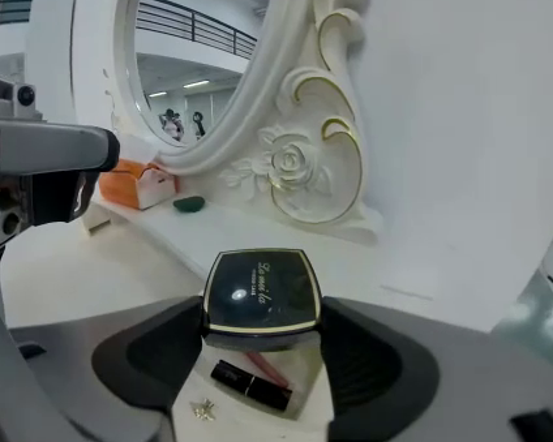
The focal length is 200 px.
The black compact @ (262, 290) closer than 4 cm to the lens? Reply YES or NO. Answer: NO
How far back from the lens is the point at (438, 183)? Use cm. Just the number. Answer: 18.8
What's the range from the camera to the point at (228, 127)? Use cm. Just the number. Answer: 24.2
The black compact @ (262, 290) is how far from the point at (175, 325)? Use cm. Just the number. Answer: 4.3
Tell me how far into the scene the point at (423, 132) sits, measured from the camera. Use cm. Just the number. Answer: 17.3
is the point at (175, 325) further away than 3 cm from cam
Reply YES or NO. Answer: YES
